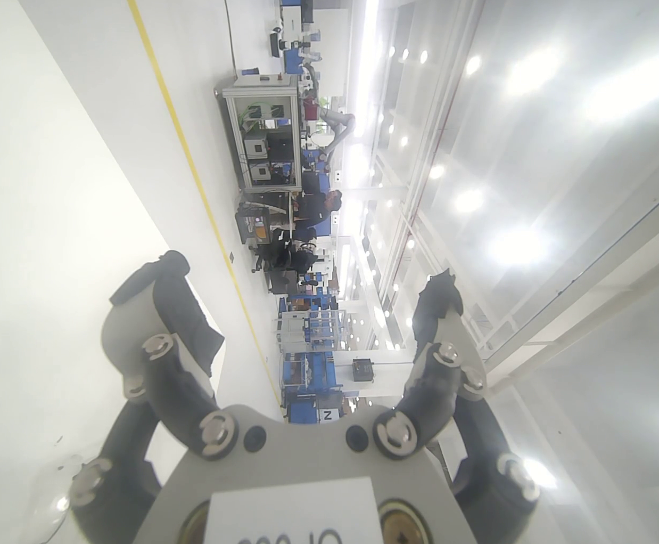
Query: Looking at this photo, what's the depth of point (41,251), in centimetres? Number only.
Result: 27.5
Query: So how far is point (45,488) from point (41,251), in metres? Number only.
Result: 0.298
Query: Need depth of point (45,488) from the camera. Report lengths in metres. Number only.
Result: 0.275
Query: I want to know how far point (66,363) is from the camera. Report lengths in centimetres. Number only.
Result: 30.3
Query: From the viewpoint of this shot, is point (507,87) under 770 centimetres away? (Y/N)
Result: Y
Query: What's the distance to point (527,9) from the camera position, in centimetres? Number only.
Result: 321.3
